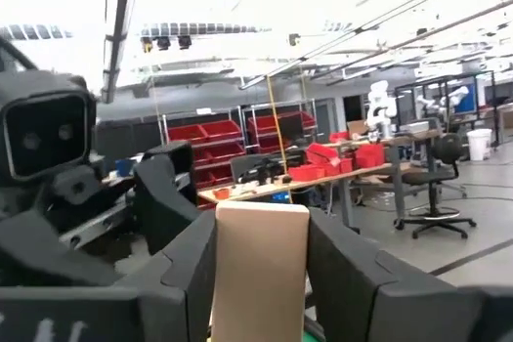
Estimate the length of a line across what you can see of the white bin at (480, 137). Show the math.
Physical span ≈ 49.2 cm
Edges: (479, 129), (479, 160)
Span in pixels = 160 − 129 = 31 px
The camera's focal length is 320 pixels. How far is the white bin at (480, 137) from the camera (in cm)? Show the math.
Distance from the camera = focal length × physical span / span in pixels = 320 × 49.2 / 31 = 507.9 cm
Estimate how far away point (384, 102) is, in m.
2.967
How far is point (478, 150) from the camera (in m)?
4.924
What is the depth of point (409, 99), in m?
5.382
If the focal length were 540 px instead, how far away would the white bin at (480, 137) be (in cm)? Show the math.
Distance from the camera = focal length × physical span / span in pixels = 540 × 49.2 / 31 = 857.0 cm
